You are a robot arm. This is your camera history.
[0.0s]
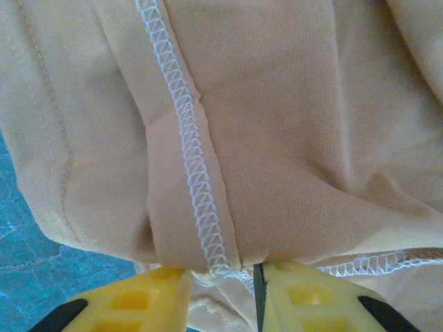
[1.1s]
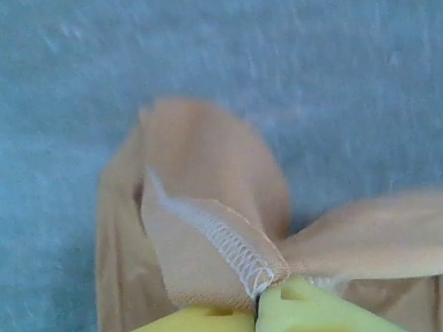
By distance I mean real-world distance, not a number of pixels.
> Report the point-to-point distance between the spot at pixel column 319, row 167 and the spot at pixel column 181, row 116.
147 mm
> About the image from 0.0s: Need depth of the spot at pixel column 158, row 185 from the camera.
91 mm
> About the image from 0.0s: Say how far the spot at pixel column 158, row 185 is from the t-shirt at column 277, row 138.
44 mm
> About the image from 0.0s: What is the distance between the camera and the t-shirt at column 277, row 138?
96 mm
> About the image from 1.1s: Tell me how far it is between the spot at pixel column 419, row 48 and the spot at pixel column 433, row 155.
130 mm
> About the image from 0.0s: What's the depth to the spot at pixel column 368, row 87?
99 mm
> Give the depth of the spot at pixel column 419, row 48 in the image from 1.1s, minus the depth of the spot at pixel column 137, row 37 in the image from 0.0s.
429 mm
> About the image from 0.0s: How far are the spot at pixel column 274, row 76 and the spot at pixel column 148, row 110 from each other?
44 mm
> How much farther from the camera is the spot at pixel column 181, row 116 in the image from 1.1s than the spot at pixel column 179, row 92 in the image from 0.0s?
323 mm
